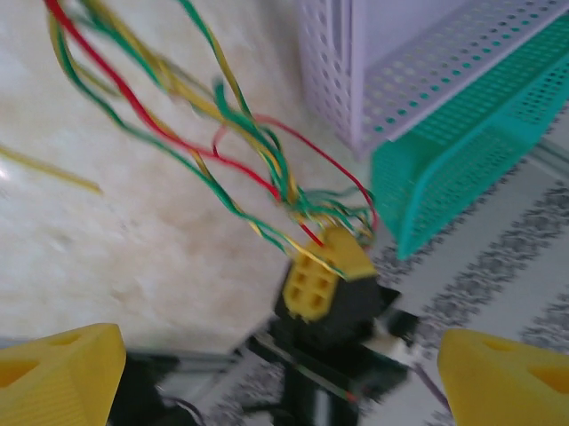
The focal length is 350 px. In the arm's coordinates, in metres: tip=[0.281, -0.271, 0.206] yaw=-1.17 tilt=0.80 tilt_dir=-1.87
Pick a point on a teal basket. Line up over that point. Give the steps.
Teal basket: pixel (420, 179)
Going straight down, the gripper lands at: (62, 55)
Gap right in the picture: about 0.252 m
Gap up in the picture: about -0.176 m
Picture right, in the arm's axes = (cos(yaw), sin(yaw)) = (cos(-1.17), sin(-1.17)) = (0.390, -0.921)
Picture up, in the arm's axes = (-sin(yaw), cos(yaw)) = (0.921, 0.390)
Move = gap right * picture right + gap up * picture up = 0.252 * (0.390, -0.921) + (-0.176) * (0.921, 0.390) = (-0.064, -0.301) m
New position = tip + move = (0.281, -0.271) + (-0.064, -0.301) = (0.217, -0.572) m
Distance to move = sqrt((-0.064)^2 + (-0.301)^2) = 0.308 m
Already lined up (within 0.02 m)? 0.308 >= 0.02, so no
